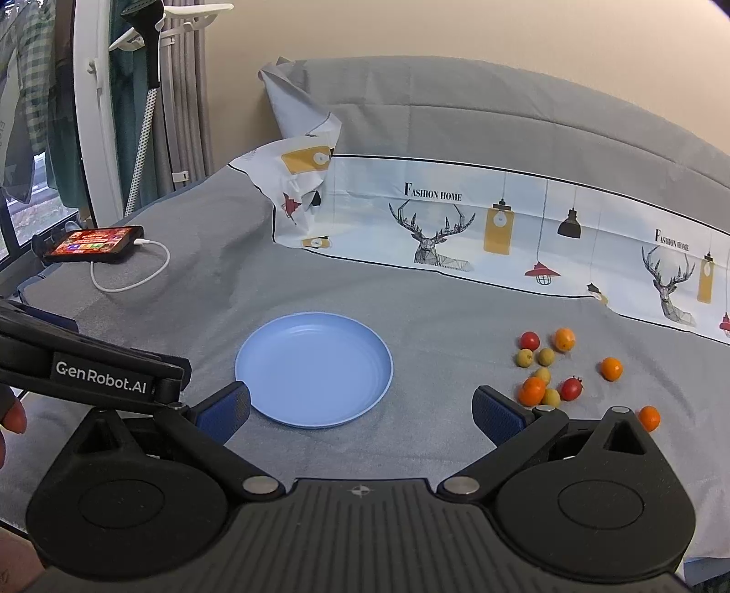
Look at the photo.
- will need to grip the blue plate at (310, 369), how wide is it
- 19.6 centimeters
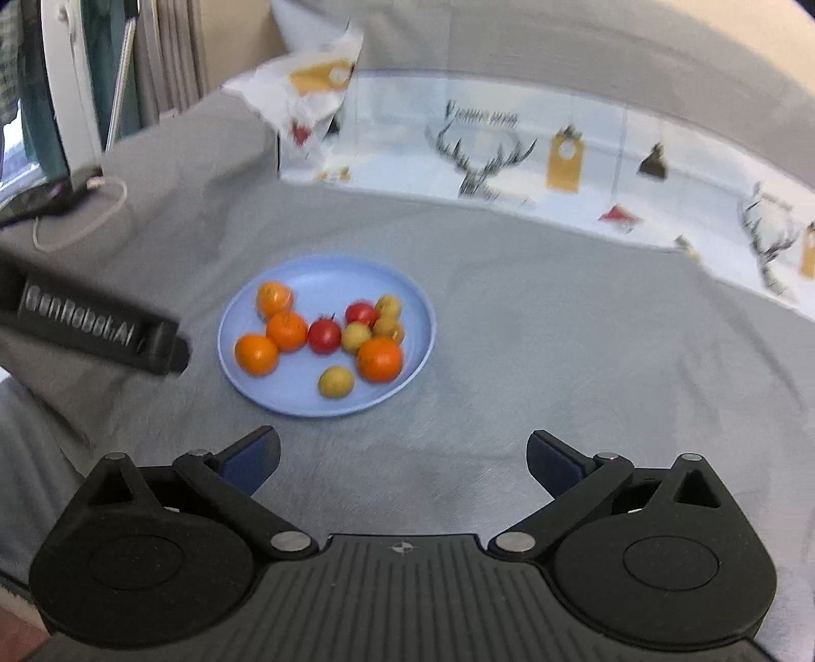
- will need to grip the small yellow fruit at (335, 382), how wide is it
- 2.9 centimeters
